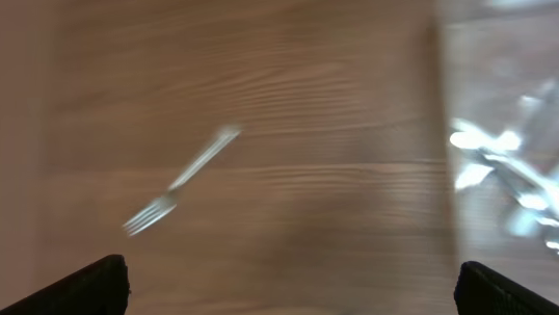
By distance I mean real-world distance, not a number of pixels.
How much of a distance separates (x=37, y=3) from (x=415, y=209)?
2.267 feet

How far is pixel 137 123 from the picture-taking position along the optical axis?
1.614ft

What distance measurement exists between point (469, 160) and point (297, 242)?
0.678 ft

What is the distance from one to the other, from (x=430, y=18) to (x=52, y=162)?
0.58m

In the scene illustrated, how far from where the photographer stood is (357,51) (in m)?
0.39

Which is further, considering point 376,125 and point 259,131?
point 259,131

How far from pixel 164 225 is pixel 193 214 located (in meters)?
0.05

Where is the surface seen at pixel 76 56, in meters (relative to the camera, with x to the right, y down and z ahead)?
(-0.325, -0.162, 0.549)

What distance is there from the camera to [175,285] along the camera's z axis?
0.44 m

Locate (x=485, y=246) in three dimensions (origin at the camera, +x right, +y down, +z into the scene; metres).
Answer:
(0.206, 0.089, 0.327)

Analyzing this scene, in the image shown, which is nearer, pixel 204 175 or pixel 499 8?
pixel 499 8

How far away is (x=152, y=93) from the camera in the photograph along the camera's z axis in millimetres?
489

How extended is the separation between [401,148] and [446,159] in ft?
0.15

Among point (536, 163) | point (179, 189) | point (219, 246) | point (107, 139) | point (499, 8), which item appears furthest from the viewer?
point (107, 139)

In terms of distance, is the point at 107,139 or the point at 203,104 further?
the point at 107,139

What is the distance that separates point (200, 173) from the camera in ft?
1.47

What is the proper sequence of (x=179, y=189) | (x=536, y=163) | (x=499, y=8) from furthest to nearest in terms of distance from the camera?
(x=179, y=189) → (x=499, y=8) → (x=536, y=163)

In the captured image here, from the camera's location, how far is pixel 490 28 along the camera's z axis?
0.34 meters

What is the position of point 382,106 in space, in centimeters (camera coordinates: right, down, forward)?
(11.7, -5.7, 37.6)

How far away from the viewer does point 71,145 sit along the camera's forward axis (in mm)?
532

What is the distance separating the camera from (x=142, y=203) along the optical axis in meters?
0.47

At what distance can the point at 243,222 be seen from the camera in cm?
41.9

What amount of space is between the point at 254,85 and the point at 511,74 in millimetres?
290
